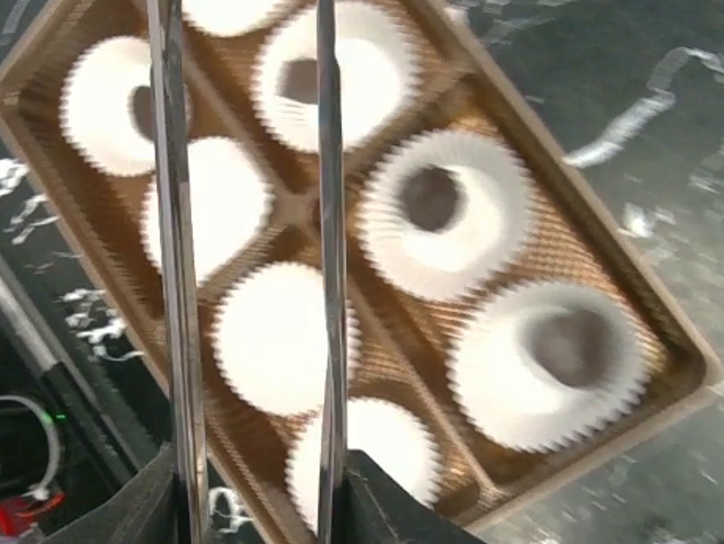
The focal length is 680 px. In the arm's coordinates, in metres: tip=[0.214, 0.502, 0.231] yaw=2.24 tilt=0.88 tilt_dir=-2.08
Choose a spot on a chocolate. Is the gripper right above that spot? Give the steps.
Chocolate: at (433, 192)
Spot straight below the gripper: (428, 383)
Error right in the picture ≈ 0.000 m
Error up in the picture ≈ 0.088 m
Picture right, in the arm's axes = (cos(yaw), sin(yaw)) = (cos(2.24), sin(2.24)) = (-0.620, 0.784)
Picture up, in the arm's axes = (-sin(yaw), cos(yaw)) = (-0.784, -0.620)
Move = error right · picture right + error up · picture up = 0.000 · (-0.620, 0.784) + 0.088 · (-0.784, -0.620) = (-0.069, -0.055) m
Target = tip + move = (0.214, 0.502) + (-0.069, -0.055) = (0.145, 0.447) m
Length of the move = √((-0.069)² + (-0.055)²) = 0.088 m
Lined up (within 0.02 m)? 0.088 ≥ 0.02, so no
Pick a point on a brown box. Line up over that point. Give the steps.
Brown box: at (466, 99)
Spot straight below the gripper: (428, 383)
Error right in the picture ≈ 0.016 m
Error up in the picture ≈ 0.124 m
Picture right, in the arm's axes = (cos(yaw), sin(yaw)) = (cos(2.24), sin(2.24)) = (-0.620, 0.784)
Picture up, in the arm's axes = (-sin(yaw), cos(yaw)) = (-0.784, -0.620)
Move = error right · picture right + error up · picture up = 0.016 · (-0.620, 0.784) + 0.124 · (-0.784, -0.620) = (-0.107, -0.064) m
Target = tip + move = (0.214, 0.502) + (-0.107, -0.064) = (0.107, 0.438) m
Length of the move = √((-0.107)² + (-0.064)²) = 0.125 m
Lined up already (within 0.02 m)? 0.125 ≥ 0.02, so no
